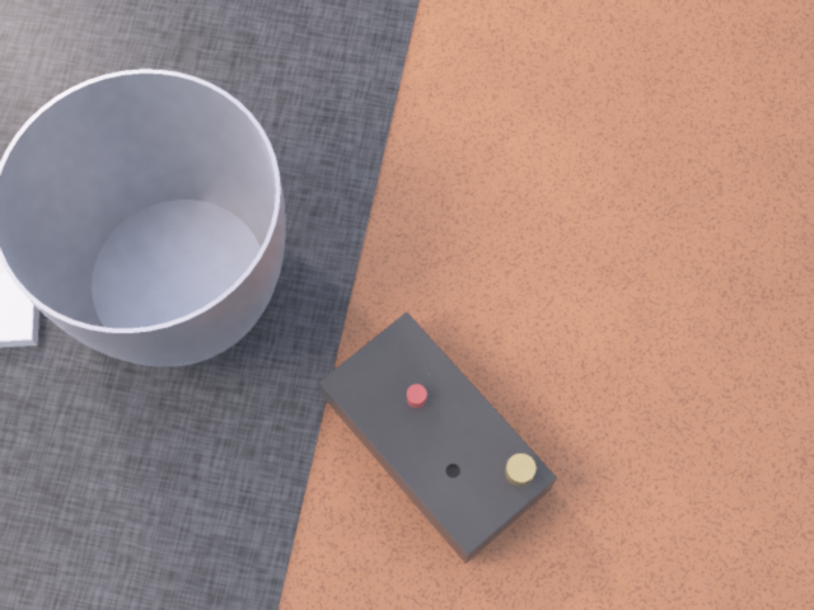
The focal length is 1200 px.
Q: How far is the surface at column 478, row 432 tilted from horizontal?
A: 0°.
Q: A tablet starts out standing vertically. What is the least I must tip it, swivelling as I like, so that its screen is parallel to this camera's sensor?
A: 70°.
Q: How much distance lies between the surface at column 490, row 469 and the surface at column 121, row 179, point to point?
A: 26.8 cm.
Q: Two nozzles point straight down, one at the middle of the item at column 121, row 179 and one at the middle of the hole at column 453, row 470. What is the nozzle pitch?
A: 19.8 cm.
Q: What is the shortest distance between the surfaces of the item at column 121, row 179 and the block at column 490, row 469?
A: 4.8 cm.
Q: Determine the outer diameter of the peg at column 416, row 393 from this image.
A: 1.1 cm.
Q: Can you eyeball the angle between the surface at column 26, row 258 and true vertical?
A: 6°.
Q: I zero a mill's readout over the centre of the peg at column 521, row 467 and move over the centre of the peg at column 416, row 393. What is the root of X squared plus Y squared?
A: 6.7 cm.
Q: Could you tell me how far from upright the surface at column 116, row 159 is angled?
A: 12°.
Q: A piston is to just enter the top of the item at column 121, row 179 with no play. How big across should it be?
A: 13.9 cm.
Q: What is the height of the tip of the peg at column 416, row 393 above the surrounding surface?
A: 0.9 cm.
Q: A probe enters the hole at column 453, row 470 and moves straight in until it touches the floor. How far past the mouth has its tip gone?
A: 0.8 cm.
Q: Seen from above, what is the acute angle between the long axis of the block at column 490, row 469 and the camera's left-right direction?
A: 50°.
